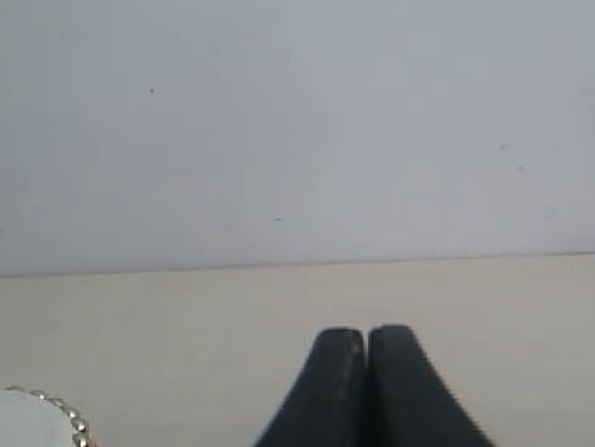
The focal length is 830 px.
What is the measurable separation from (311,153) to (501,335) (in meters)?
0.20

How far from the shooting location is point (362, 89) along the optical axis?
63.3cm

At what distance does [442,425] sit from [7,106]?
2.076 feet

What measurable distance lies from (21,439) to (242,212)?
0.38m

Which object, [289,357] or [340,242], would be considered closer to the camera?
[289,357]

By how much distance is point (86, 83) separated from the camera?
64.7 cm

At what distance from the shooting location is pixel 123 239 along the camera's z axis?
71.7 cm

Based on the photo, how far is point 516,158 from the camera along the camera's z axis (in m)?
0.65

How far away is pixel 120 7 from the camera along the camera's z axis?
61.6 centimetres

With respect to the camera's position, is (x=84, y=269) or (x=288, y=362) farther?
(x=84, y=269)

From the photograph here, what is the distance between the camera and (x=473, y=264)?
2.260ft

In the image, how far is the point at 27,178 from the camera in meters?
0.69

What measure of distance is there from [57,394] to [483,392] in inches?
10.90

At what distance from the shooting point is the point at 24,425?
1.124 feet

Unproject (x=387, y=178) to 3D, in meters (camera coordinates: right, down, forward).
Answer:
(0.073, -0.036, 0.669)

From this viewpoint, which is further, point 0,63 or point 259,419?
point 0,63

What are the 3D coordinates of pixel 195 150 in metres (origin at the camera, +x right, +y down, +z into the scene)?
(-0.081, -0.059, 0.668)

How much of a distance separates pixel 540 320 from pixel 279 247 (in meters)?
0.23

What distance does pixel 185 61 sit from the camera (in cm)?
63.2

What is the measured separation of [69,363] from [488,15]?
39.0 centimetres

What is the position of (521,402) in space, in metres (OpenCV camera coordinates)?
(0.138, 0.109, 0.511)
